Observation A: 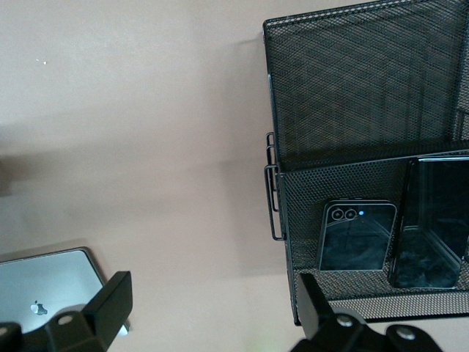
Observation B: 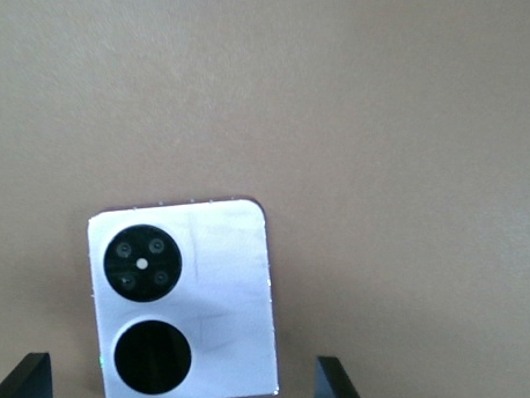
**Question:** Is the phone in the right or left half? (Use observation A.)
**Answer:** Right

